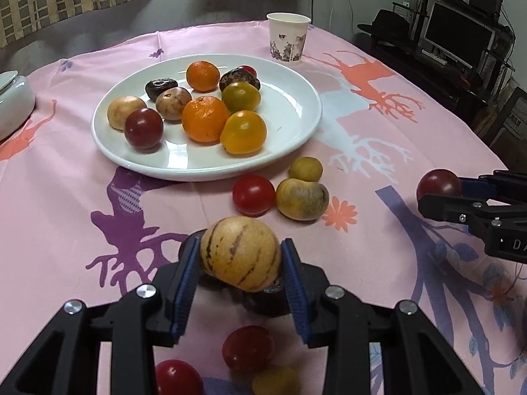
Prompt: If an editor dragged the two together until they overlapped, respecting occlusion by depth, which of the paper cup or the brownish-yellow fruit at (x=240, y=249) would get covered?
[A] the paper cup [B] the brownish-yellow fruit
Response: [A]

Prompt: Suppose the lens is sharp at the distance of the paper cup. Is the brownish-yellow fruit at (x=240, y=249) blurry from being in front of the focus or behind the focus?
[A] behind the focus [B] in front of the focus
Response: [B]

